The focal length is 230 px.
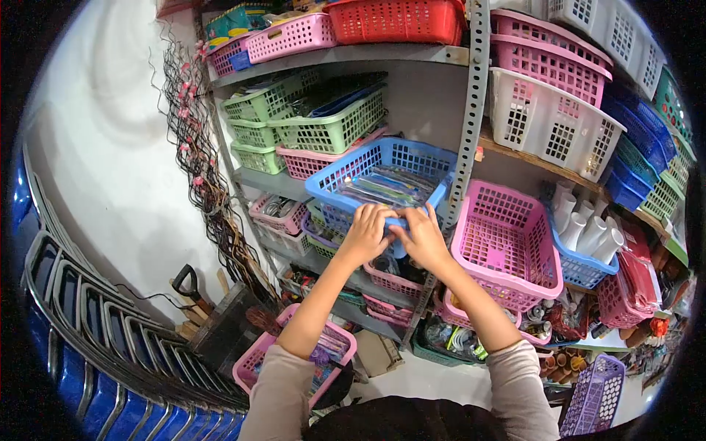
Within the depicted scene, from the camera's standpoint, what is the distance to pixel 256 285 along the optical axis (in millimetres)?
1241

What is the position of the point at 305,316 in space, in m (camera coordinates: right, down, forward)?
(-0.102, 0.190, 0.400)

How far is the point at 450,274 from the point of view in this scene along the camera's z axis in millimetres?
349

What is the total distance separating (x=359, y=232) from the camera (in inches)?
16.73

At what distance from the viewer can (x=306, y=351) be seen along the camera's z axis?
0.386m

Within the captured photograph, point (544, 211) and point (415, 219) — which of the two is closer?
point (415, 219)

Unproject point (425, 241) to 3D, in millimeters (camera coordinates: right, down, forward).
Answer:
(115, 38, 368)

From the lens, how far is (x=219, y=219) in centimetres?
92.4

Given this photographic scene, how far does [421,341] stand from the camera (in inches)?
44.63

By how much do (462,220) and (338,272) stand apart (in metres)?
0.336

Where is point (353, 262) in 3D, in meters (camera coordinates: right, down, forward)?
(-0.009, 0.083, 0.419)

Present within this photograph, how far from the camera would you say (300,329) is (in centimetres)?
39.3

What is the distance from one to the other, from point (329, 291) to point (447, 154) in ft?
1.851

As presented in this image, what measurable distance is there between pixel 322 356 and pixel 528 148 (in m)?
0.805

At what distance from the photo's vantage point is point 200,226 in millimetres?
849

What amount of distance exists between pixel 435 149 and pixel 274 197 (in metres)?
0.813

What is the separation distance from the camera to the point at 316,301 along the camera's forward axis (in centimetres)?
40.5

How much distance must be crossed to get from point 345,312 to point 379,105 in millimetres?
1195

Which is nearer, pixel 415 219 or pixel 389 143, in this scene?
pixel 415 219

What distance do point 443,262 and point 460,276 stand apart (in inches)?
1.55
